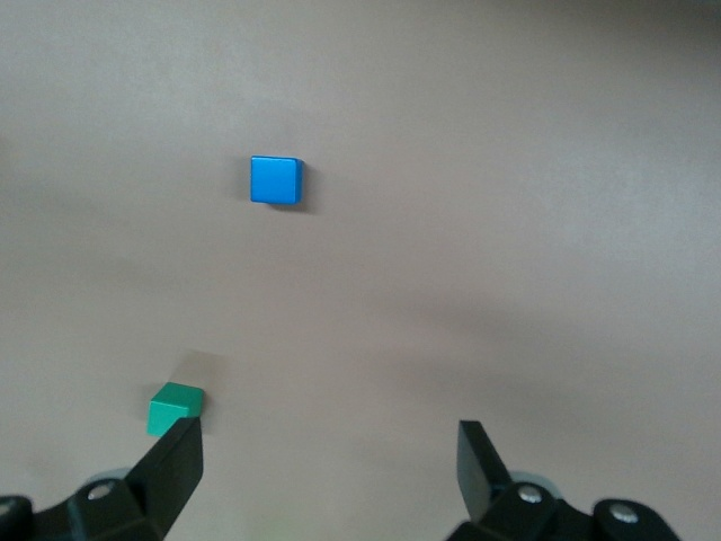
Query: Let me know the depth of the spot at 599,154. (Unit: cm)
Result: The camera is 51.8 cm from the spot at 599,154.
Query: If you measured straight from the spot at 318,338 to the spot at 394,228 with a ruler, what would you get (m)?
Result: About 0.173 m, straight-line.
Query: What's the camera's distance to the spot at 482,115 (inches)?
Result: Approximately 20.0 in.
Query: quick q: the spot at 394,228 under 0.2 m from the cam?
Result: no
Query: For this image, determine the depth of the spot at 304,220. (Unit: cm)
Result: Maybe 53.4 cm.
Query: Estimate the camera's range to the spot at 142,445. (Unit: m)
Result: Roughly 0.599 m from the viewpoint.
